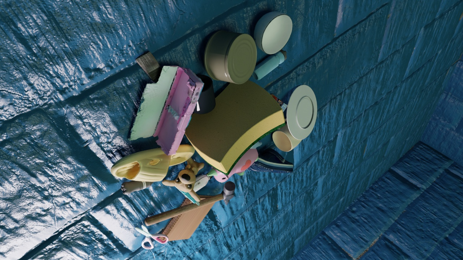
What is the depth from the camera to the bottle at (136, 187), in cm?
95.8
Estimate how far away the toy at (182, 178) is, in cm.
104.5
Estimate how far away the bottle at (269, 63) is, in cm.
101.2
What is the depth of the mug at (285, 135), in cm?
130.1
